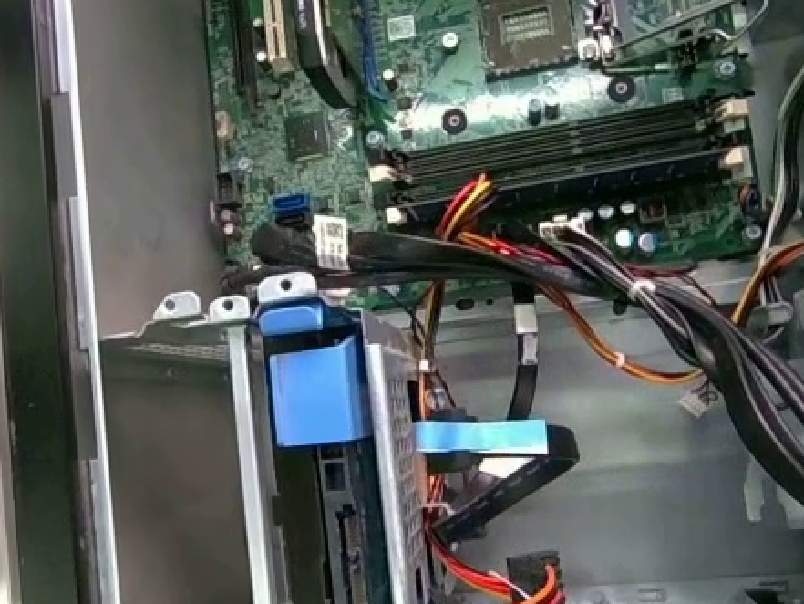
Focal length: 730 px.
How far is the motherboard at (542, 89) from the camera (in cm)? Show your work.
True size ≈ 24.8 cm
Endpoints: (214, 91), (750, 88)
Size in the image = sqrt((750 - 214)^2 + (91 - 88)^2) = 536 px
Depth = focal length * true size / size in the image = 730 * 24.8 / 536 = 33.8 cm
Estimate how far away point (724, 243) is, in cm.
30.8
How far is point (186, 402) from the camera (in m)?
0.305
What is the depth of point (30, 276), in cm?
20.5
